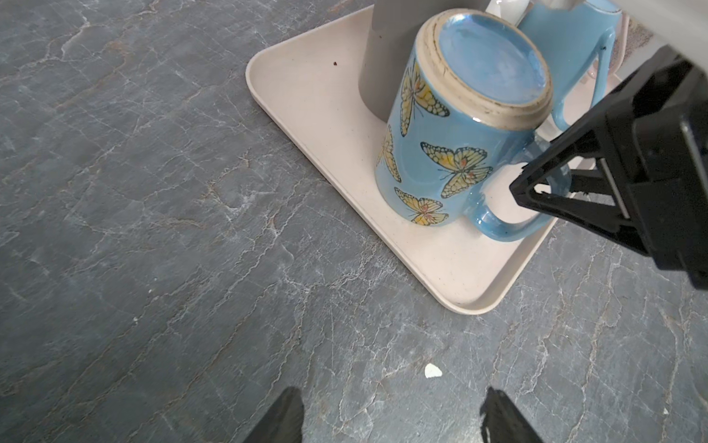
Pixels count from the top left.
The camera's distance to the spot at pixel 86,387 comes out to 184 mm.
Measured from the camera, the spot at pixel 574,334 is 228 mm away.
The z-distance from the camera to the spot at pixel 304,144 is 259 mm.
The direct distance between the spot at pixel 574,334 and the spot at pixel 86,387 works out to 317 mm.
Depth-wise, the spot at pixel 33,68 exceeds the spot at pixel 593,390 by 44 mm.
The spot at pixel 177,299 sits 206 mm from the camera.
